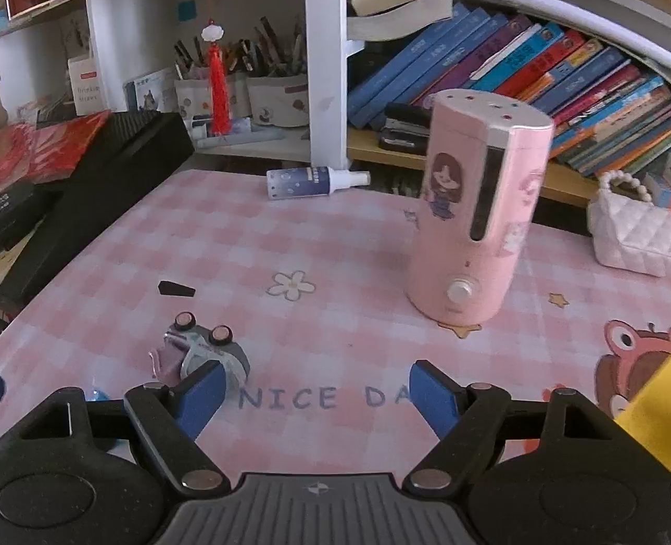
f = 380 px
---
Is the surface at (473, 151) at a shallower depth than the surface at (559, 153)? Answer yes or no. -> Yes
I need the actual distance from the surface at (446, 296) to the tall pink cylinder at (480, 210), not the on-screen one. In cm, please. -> About 7.7cm
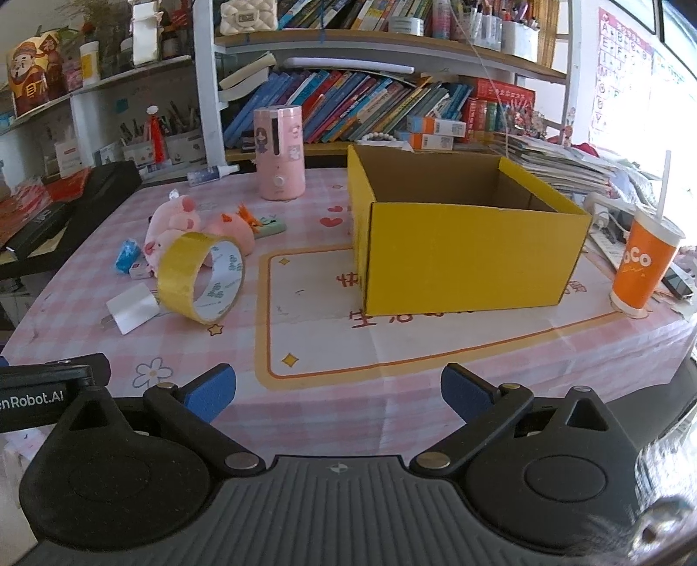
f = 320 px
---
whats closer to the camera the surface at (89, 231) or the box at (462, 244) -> The box at (462, 244)
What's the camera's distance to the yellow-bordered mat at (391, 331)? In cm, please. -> About 29.7cm
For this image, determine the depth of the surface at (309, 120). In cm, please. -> About 71.7cm
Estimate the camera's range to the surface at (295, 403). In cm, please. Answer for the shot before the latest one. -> About 24.0cm
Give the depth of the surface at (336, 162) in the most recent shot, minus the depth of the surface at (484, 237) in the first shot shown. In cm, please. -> 49.6cm
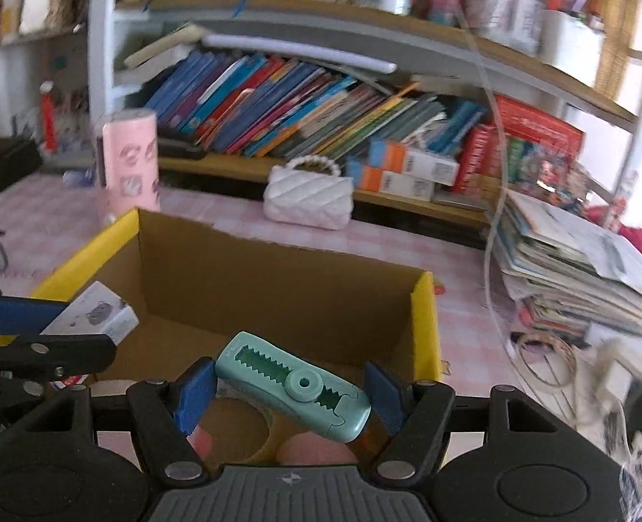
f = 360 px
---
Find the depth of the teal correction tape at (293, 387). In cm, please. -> About 12.6cm
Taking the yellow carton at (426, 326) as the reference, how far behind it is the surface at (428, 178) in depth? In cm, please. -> About 34.8cm
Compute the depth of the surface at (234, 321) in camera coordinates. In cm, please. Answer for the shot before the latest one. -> About 30.7cm
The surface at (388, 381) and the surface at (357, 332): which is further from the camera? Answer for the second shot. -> The surface at (357, 332)
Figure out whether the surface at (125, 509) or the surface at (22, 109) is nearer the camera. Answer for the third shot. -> The surface at (125, 509)
